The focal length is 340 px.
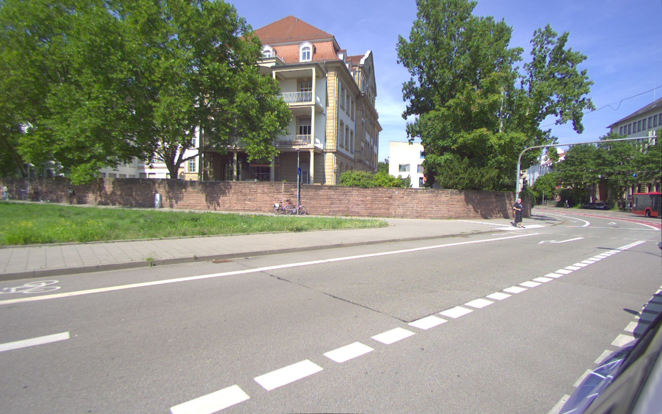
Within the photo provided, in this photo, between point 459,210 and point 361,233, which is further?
point 459,210

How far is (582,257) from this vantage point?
969 cm

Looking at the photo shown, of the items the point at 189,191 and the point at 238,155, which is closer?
the point at 189,191

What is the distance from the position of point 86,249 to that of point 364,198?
19.0 m

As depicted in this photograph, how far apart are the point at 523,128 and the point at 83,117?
33821 millimetres

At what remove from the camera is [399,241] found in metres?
13.2

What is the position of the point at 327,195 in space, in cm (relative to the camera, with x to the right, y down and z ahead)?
(6, -51, 2517)

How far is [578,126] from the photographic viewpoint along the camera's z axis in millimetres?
25421

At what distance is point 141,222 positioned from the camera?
15.1 m

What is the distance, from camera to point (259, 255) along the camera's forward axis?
30.9 feet

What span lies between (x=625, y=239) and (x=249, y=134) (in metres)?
22.7

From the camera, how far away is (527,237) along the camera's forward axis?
15768 mm

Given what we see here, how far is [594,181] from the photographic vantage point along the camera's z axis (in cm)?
7995

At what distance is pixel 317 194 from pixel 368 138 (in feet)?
106

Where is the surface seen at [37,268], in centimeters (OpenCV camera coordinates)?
(-557, 121, 658)

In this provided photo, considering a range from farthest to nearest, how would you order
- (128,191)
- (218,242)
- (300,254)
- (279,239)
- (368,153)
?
(368,153)
(128,191)
(279,239)
(218,242)
(300,254)

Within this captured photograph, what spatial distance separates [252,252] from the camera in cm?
940

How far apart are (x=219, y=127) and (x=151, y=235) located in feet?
56.0

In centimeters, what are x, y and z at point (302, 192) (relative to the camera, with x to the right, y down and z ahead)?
(-179, -77, 2523)

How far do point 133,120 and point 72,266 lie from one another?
74.6 ft

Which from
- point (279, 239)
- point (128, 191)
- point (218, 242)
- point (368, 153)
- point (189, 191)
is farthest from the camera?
point (368, 153)

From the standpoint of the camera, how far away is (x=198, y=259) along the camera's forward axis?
27.7ft

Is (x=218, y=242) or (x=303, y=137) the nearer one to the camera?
(x=218, y=242)
